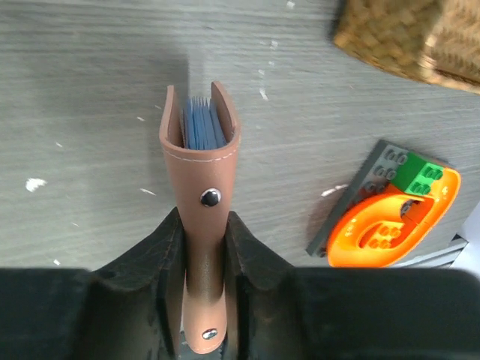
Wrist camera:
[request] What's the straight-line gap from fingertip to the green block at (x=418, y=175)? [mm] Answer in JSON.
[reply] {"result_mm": 220}
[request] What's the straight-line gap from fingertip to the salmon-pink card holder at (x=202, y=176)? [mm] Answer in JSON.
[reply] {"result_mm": 51}
